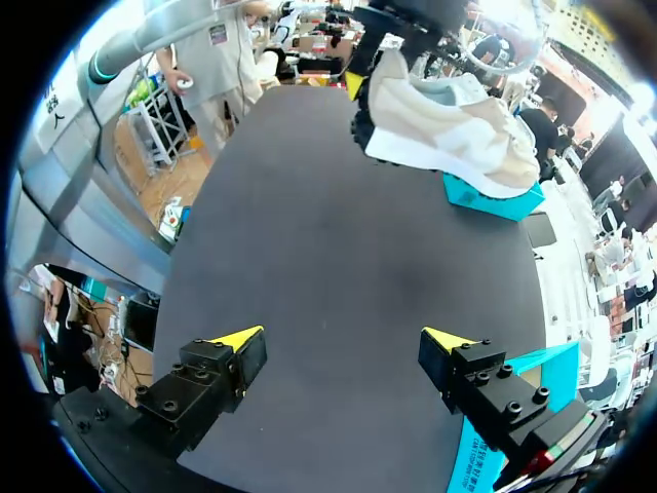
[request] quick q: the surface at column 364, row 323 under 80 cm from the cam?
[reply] Yes
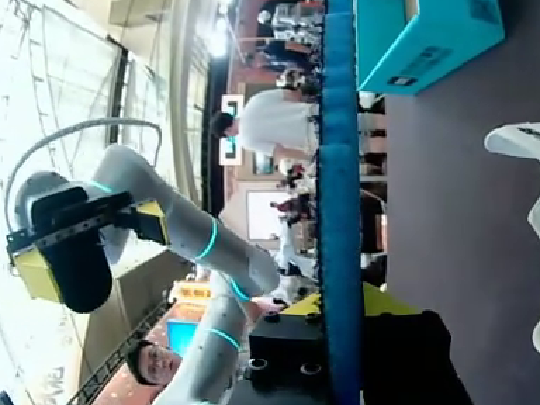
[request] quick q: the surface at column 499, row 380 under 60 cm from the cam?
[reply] Yes
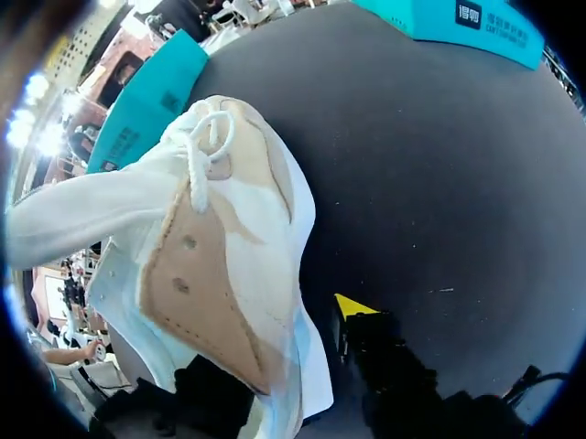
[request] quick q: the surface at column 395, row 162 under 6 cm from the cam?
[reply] No
